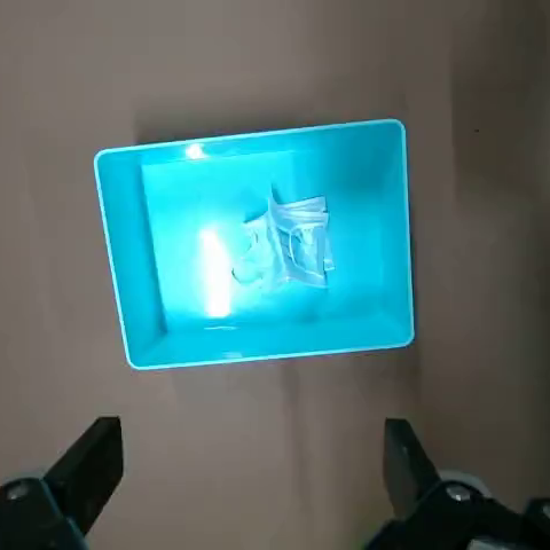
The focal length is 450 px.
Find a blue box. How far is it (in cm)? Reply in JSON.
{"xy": [177, 201], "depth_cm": 56.5}
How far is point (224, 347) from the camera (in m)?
0.542
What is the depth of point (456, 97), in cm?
53.7
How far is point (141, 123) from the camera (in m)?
0.548
